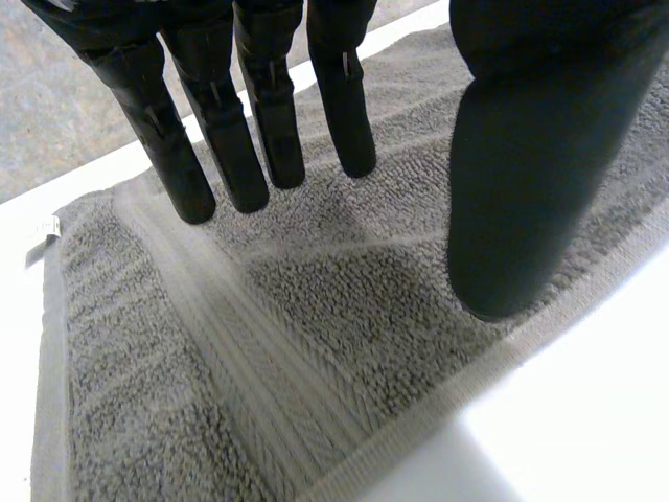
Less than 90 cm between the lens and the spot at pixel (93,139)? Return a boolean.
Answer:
true
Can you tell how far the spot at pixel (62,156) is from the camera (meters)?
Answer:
0.572 m
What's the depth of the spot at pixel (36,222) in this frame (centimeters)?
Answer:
47.9 cm
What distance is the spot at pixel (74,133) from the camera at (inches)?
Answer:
22.3 in
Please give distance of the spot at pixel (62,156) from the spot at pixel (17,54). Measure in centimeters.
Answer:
12.8 cm
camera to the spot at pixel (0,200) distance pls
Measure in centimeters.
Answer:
56.1 cm
